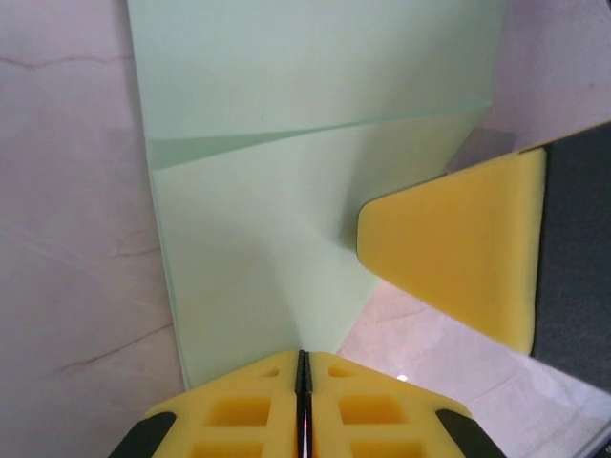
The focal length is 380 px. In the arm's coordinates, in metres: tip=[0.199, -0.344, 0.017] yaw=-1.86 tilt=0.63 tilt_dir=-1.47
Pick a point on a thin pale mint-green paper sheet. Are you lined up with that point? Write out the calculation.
Thin pale mint-green paper sheet: at (291, 112)
Spot straight below the gripper: (299, 368)
Offset right in the picture ≈ -0.002 m
Offset up in the picture ≈ 0.061 m
Picture right, in the arm's axes = (cos(yaw), sin(yaw)) = (cos(-1.86), sin(-1.86)) = (-0.285, -0.958)
Picture up, in the arm's axes = (-sin(yaw), cos(yaw)) = (0.958, -0.285)
Move = offset right × picture right + offset up × picture up = -0.002 × (-0.285, -0.958) + 0.061 × (0.958, -0.285) = (0.059, -0.015) m
Goal = tip + move = (0.199, -0.344) + (0.059, -0.015) = (0.258, -0.359) m
Length of the move = √(0.059² + (-0.015)²) = 0.061 m
Lined up (within 0.02 m)? 0.061 ≥ 0.02, so no
